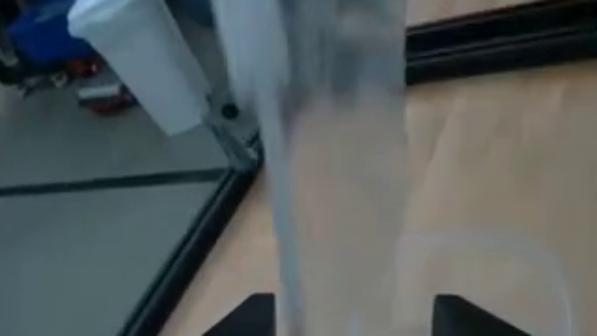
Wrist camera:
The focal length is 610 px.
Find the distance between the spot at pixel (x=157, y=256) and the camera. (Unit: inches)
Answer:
77.2
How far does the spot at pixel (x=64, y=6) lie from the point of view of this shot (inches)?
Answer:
109.7
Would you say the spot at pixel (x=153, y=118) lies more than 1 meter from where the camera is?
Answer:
Yes
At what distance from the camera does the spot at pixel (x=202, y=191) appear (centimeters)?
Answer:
215.5
